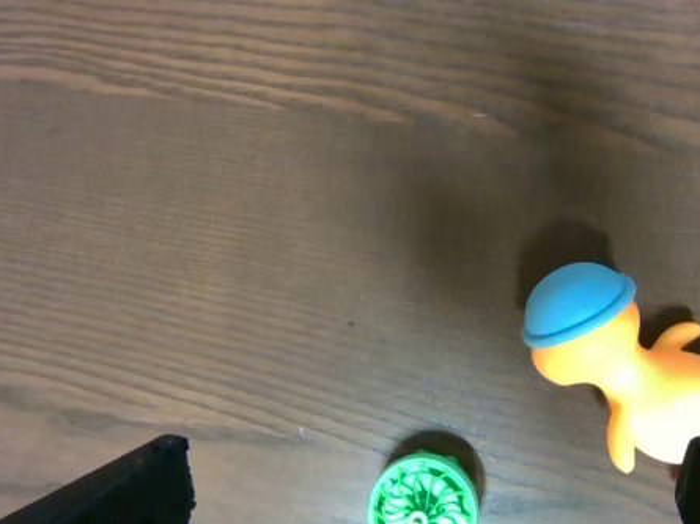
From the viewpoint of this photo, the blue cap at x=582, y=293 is 214 millimetres away.
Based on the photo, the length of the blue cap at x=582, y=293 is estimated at 48 millimetres.
